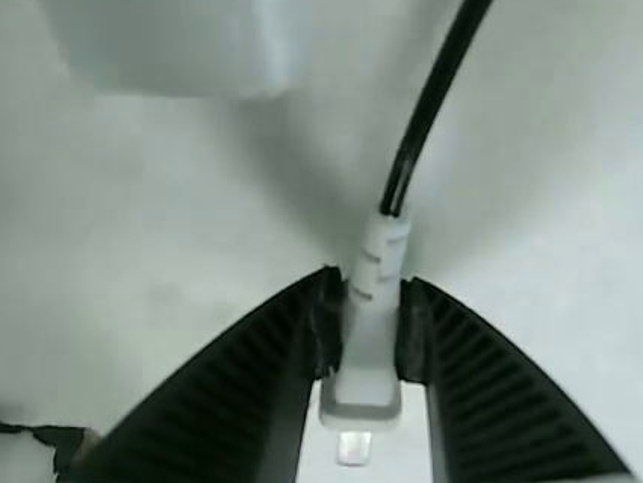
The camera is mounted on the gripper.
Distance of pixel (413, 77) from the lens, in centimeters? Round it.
10 centimeters
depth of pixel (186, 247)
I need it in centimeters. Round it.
14 centimeters
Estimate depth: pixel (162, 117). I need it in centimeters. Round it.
12 centimeters
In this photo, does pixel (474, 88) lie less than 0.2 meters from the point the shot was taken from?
yep
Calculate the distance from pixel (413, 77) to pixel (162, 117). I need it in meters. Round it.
0.04 meters
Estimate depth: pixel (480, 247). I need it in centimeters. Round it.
12 centimeters
